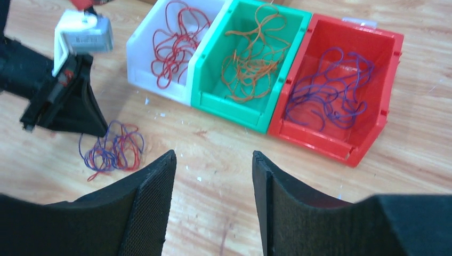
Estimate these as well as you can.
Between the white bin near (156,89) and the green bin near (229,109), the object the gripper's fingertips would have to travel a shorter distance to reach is the green bin.
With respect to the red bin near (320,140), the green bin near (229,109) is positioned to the left in the frame.
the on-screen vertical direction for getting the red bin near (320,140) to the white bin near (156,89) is up
